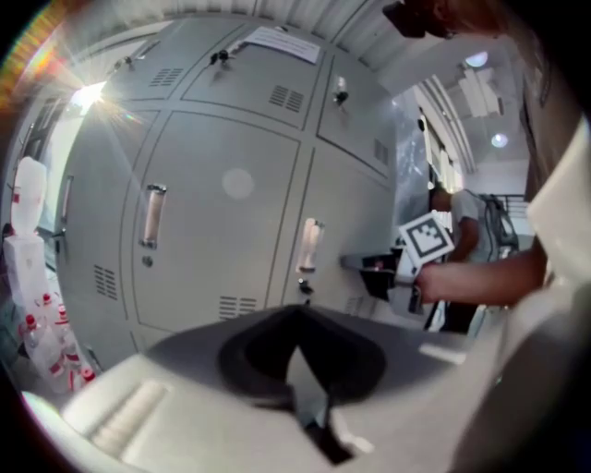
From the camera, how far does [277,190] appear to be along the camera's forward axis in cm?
24.1

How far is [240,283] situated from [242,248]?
6.2cm

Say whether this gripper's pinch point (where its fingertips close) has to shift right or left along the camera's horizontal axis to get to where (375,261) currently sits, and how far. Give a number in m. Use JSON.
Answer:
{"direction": "right", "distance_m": 0.127}

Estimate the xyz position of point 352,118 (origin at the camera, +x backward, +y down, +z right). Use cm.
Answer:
(-28.8, -31.3, 14.7)

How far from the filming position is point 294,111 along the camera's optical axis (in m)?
0.23

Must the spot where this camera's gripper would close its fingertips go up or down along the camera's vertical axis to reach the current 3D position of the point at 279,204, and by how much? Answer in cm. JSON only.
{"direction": "up", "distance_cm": 11.1}

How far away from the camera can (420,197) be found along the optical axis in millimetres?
547

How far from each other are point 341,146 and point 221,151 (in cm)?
25.4

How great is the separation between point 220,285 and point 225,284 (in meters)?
0.01

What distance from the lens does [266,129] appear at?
0.725ft

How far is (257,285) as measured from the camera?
0.24m

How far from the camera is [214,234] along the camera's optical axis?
21.0 cm

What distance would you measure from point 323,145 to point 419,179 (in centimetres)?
63.4

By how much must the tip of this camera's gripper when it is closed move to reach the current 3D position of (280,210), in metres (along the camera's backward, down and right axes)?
(-0.136, -0.101, -0.037)

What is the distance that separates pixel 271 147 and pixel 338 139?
163mm

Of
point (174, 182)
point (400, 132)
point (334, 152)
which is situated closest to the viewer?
point (174, 182)

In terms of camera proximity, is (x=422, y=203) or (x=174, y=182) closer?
(x=174, y=182)

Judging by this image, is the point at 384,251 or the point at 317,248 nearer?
the point at 384,251

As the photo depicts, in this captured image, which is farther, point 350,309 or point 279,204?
point 350,309

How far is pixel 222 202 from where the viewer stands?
0.21 metres

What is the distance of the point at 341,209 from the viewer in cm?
29.4

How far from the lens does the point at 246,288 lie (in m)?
0.24

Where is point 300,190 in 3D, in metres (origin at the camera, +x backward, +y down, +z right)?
(-0.257, -0.088, 0.008)

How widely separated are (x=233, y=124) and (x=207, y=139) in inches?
2.16

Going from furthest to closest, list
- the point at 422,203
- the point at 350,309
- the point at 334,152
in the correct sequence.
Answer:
the point at 422,203 > the point at 350,309 > the point at 334,152

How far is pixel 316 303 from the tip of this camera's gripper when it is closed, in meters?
0.21

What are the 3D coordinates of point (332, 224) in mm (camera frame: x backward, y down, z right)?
(-289, -25, 77)
